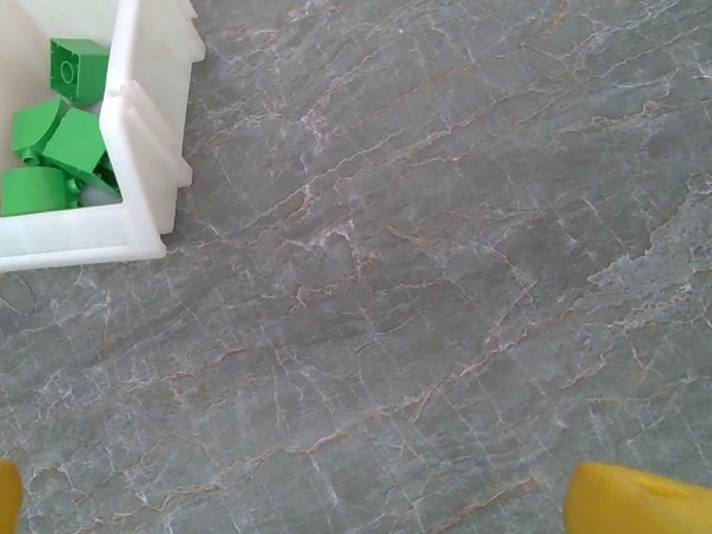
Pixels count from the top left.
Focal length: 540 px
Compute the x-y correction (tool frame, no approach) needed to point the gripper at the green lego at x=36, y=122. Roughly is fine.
Centering the claw on the green lego at x=36, y=122 means moving it 147 mm left and 22 mm up.

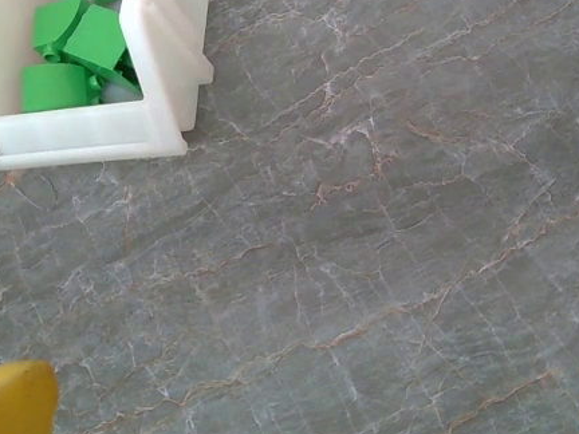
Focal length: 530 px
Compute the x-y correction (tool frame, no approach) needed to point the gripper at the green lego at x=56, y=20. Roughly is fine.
Centering the claw on the green lego at x=56, y=20 means moving it 150 mm left and 30 mm up.

